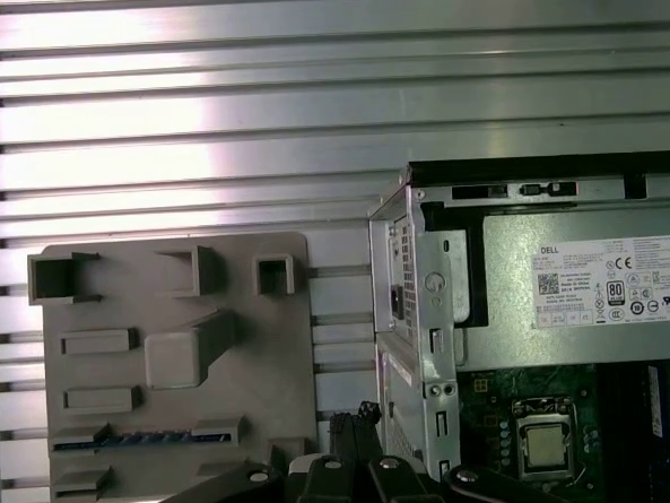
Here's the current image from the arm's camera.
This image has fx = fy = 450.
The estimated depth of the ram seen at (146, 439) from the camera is 34.5 cm.
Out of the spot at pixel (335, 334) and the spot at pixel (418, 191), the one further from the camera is the spot at pixel (335, 334).
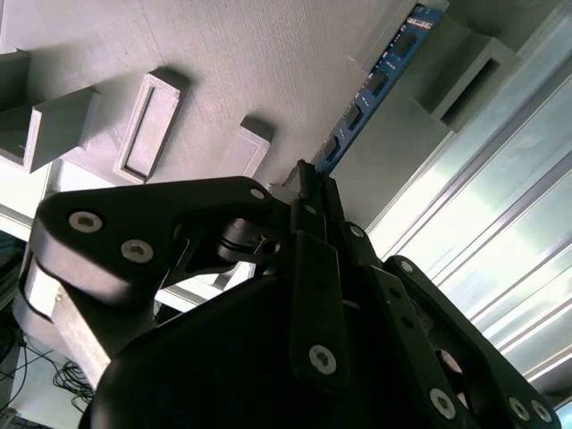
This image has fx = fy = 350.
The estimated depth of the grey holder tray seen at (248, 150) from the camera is 17.3 cm.
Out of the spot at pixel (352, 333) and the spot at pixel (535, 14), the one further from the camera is the spot at pixel (535, 14).
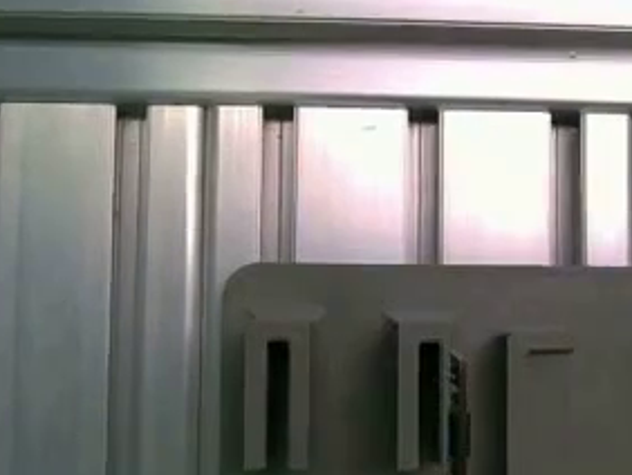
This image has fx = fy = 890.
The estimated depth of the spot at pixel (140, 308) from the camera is 24.3 cm.
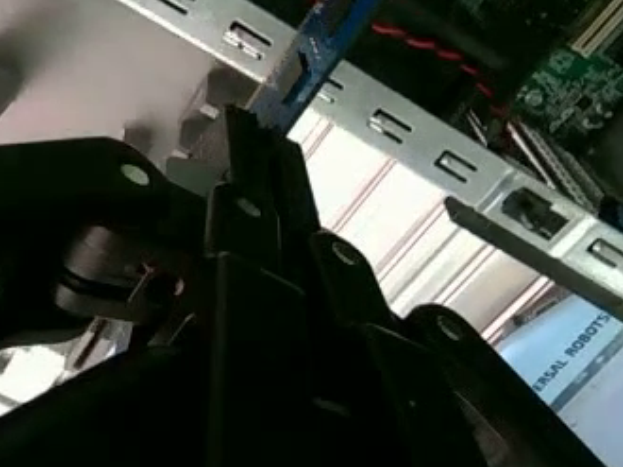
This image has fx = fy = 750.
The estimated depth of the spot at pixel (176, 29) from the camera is 18.4 cm.
